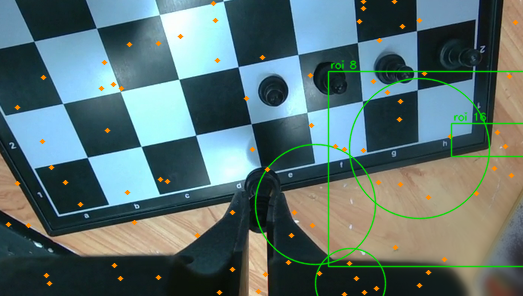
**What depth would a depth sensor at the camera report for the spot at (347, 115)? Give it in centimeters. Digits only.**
18.1

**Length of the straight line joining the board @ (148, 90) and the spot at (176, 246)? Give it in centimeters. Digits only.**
11.5

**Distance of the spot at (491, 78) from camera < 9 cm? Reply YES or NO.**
NO.

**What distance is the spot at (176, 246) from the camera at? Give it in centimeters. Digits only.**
23.1

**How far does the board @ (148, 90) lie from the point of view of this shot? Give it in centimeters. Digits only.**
17.3

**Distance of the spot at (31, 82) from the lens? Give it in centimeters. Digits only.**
17.1

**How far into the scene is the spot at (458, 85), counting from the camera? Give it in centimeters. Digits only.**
17.7

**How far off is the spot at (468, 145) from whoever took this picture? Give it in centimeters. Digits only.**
19.2

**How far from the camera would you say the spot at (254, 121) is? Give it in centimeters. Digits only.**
18.1

